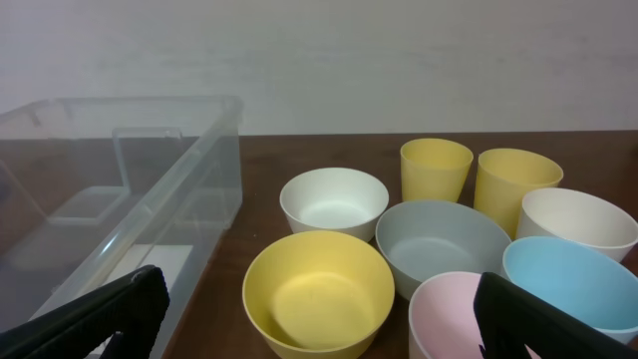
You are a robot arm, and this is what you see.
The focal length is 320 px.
How much further along its pointing direction must the tool tip go to reach the level of the white cup at [333, 198] (meters)?
0.290 meters
Which is nearer to the fingertips of the gripper, the light blue cup at [559, 269] or the container at [121, 176]?
the light blue cup
What distance is the yellow bowl at [317, 294] from the camera at (meters)?
0.295 meters
In this picture, the white cup at [333, 198] is left of the gripper or right?
right
